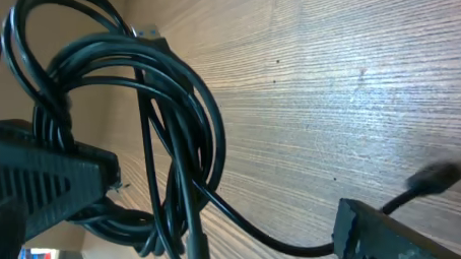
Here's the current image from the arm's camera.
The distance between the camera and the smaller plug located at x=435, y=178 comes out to 17.4 cm.
